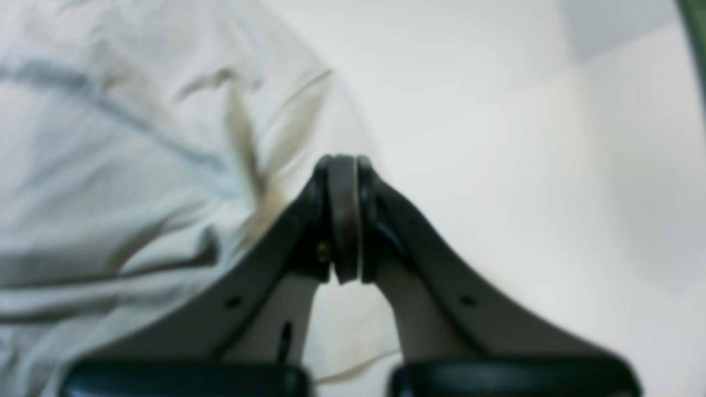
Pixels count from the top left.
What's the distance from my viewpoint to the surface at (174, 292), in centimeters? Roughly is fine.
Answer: 20 cm
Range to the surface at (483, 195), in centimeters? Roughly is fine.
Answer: 20 cm
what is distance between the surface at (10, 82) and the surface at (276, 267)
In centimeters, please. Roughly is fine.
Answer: 32 cm
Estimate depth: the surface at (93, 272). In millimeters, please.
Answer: 207 mm
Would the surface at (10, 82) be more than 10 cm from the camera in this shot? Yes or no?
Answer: yes
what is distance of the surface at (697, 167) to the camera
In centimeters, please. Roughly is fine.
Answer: 20 cm
